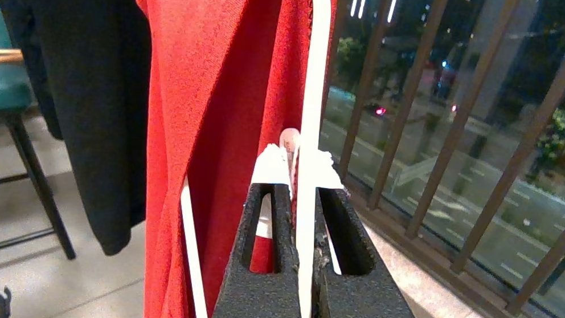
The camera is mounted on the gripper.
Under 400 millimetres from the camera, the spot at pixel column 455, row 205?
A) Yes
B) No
B
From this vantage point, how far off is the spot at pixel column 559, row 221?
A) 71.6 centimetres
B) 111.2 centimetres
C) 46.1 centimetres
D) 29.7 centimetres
A
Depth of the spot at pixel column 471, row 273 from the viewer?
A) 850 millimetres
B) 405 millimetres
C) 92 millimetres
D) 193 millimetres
A
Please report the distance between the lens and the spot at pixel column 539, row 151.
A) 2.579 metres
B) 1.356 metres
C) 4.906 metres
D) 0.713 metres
D
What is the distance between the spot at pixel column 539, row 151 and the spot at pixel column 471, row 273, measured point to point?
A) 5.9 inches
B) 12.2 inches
B
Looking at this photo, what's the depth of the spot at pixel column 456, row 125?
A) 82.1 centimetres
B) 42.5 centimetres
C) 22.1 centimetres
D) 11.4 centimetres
A
